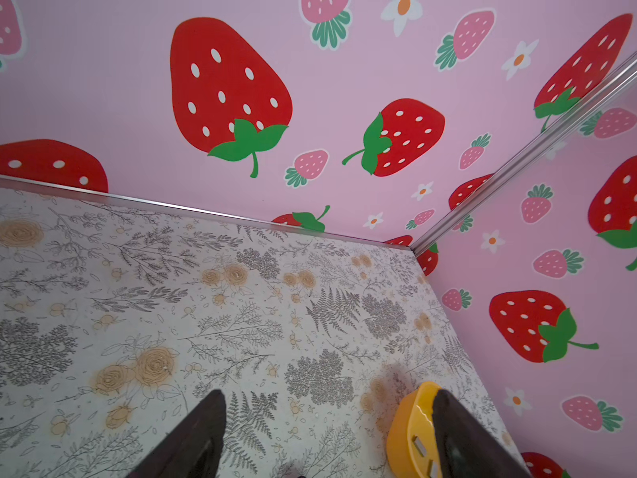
Camera distance of the point at 160,91? around 370 mm
Which is closest to the camera between the point at 465,447 and the point at 542,280? the point at 465,447
The point at 68,411 is how far from the camera? around 274 mm
How much is the distance from the point at 495,118 to the point at 68,411? around 832 mm
What's the 3D distance the point at 408,185 to the point at 160,91? around 535 mm
i need the depth for the point at 596,412 around 544 mm
